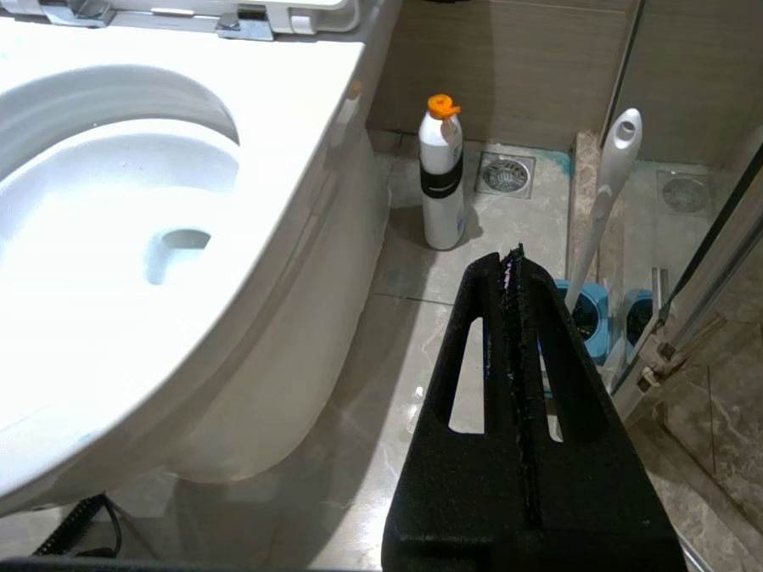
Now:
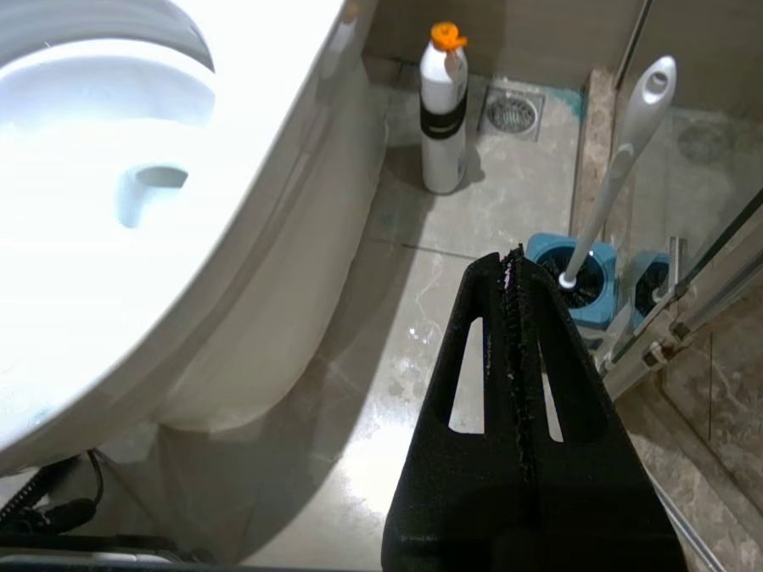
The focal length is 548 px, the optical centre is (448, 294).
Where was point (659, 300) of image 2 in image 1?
[646, 328]
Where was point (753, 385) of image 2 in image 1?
[753, 417]
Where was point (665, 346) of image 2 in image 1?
[657, 371]
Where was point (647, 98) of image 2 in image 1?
[618, 145]
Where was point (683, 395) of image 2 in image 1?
[685, 429]
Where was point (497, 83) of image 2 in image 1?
[491, 148]
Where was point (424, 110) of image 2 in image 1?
[424, 172]
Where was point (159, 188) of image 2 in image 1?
[183, 250]
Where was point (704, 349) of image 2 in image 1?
[702, 384]
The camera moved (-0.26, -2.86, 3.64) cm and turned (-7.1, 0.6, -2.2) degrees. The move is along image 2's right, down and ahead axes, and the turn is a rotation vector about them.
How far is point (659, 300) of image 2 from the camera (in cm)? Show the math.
Match in image 1: (646, 328)
Lens distortion: small
Corrected for the turn = (646, 328) rotated by (7.1, -0.6, 2.2) degrees = (639, 267)
Parallax in y = 267 - 300 = -33 px
Pixels from centre = 267 - 294 = -27 px
Depth = (focal length * move down - pixels from centre * move ahead) / parallax = (548 * (-2.86) - (-27) * 3.64) / (-33) = (-1567.28 - (-98.28)) / (-33) = -1469 / (-33) = 44.5 cm
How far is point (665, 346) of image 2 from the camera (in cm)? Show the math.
Match in image 1: (657, 371)
Lens distortion: small
Corrected for the turn = (657, 371) rotated by (7.1, -0.6, 2.2) degrees = (647, 310)
Parallax in y = 310 - 346 = -36 px
Pixels from centre = 310 - 294 = 16 px
Depth = (focal length * move down - pixels from centre * move ahead) / parallax = (548 * (-2.86) - 16 * 3.64) / (-36) = (-1567.28 - 58.24) / (-36) = -1625.52 / (-36) = 45.2 cm
